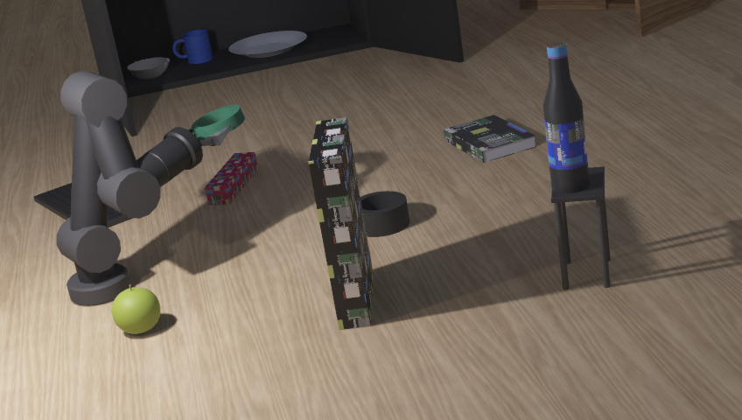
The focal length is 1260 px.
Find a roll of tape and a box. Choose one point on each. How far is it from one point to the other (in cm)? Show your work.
Roll of tape: pixel (218, 121), depth ≈ 239.4 cm
Box: pixel (231, 178), depth ≈ 261.4 cm
Offset in the image plane ≈ 10.4 cm
Depth offset = 261.4 - 239.4 = 22.0 cm
Distance = √(offset in the image plane² + depth offset²) = √(10.4² + 22.0²) = 24.3 cm
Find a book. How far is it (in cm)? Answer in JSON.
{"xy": [489, 138], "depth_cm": 264.7}
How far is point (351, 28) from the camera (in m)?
3.719
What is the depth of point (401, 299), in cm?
207.9
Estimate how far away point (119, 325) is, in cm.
208.6
